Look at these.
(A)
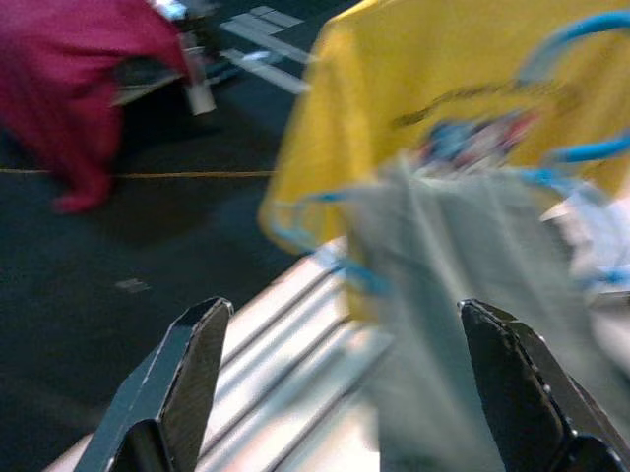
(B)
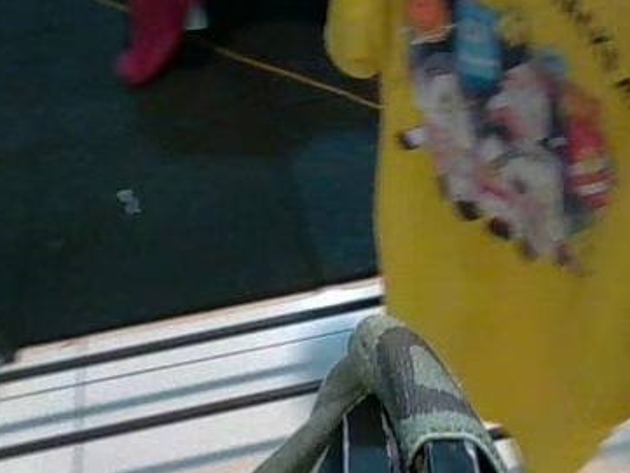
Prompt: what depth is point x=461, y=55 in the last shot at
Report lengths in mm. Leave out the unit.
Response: 428

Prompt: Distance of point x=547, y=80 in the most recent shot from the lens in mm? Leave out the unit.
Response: 381

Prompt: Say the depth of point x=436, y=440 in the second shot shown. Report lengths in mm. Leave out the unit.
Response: 79

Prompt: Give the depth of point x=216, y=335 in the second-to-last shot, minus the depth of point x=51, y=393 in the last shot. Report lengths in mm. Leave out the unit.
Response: -915

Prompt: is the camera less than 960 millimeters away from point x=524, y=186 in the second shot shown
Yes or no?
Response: Yes.

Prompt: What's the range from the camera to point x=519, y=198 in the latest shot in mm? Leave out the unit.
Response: 439

